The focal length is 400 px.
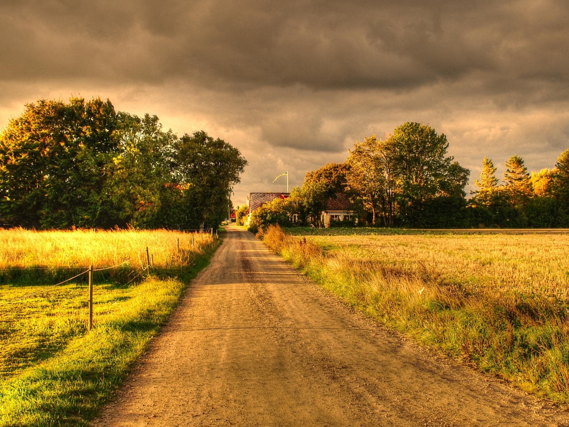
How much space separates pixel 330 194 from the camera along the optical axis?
6455 cm

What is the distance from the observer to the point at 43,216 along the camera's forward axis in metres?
36.2

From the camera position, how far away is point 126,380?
5703 millimetres

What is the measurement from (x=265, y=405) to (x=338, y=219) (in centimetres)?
6188

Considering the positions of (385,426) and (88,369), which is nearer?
(385,426)

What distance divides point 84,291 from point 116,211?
2543 centimetres

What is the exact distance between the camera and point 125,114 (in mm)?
36314

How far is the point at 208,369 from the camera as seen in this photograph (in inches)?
237

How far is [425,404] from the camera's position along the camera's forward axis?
486 cm

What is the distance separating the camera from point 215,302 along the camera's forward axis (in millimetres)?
11198

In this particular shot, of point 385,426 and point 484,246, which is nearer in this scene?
point 385,426

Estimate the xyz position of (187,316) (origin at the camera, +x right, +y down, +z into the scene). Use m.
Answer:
(-2.34, 2.50, 9.54)

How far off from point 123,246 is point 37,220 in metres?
26.2

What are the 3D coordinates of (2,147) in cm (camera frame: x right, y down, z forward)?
(-2545, -596, 3549)

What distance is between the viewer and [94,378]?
5.72 metres

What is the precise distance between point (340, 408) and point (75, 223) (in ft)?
123

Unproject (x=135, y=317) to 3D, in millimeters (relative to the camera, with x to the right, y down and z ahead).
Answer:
(-3402, 2366, 9014)

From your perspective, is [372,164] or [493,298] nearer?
[493,298]

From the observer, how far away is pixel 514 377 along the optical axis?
18.8 ft

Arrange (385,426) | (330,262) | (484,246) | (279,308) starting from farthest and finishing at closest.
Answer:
(484,246), (330,262), (279,308), (385,426)

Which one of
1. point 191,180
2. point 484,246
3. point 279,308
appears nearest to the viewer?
point 279,308

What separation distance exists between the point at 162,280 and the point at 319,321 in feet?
24.1

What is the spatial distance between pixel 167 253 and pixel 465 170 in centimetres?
6033
